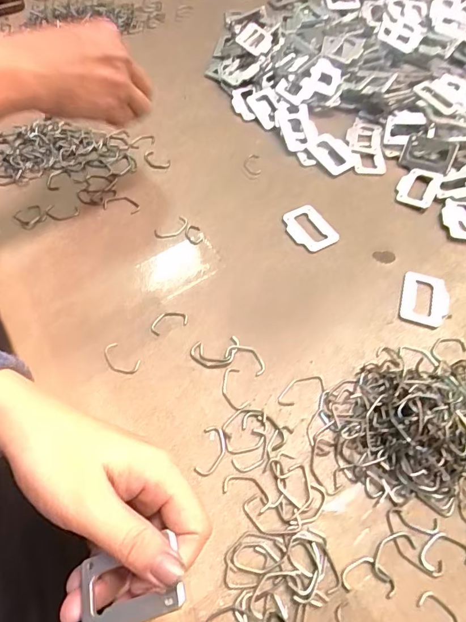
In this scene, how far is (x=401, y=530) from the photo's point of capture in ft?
0.890

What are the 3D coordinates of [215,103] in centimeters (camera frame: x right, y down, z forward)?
(-2.2, -25.8, 52.0)

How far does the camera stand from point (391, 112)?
19.25 inches

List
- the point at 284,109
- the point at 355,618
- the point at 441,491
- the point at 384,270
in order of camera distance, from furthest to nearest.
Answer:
the point at 284,109, the point at 384,270, the point at 441,491, the point at 355,618

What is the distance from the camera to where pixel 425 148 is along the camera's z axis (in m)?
0.456

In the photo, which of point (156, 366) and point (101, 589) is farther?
point (156, 366)

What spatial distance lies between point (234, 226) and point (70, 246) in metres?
0.156

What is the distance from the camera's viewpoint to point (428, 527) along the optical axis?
27.2 cm

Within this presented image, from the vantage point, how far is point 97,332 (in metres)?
0.340

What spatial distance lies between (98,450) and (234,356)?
0.150 meters

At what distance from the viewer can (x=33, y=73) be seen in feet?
1.007

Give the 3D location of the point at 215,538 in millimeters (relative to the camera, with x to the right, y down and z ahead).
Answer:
(-11, 145, 267)

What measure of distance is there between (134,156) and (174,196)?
0.244 ft

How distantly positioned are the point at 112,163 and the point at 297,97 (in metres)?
0.231

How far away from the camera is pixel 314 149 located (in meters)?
0.465

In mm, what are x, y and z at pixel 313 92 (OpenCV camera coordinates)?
(96, -261, 500)

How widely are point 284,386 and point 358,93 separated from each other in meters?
0.392

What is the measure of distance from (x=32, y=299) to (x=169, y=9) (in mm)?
532

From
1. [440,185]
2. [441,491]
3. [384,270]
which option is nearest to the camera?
[441,491]

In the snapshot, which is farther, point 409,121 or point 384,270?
point 409,121

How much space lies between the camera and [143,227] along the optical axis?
0.406 meters

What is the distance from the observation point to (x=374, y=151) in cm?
47.3

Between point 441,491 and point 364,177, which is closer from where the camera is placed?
point 441,491
